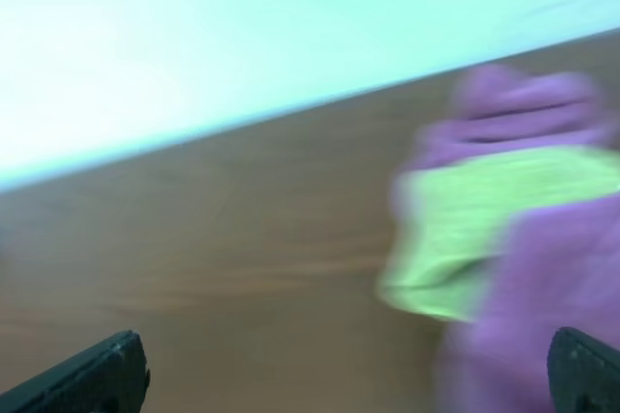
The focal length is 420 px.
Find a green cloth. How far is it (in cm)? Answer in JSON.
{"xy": [468, 196], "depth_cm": 27.2}
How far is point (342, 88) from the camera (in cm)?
62.1
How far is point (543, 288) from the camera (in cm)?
23.3
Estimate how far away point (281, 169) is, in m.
0.497
